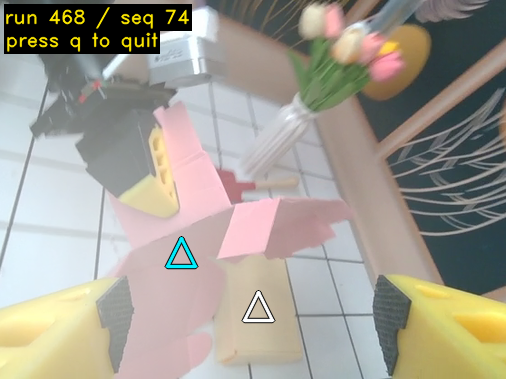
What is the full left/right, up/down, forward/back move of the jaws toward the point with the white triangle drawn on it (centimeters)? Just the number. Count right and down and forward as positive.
(1.6, 30.7, 27.4)

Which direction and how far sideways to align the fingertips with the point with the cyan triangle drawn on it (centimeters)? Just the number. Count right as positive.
-5.9

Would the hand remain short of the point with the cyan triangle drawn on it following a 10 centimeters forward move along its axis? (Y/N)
Y

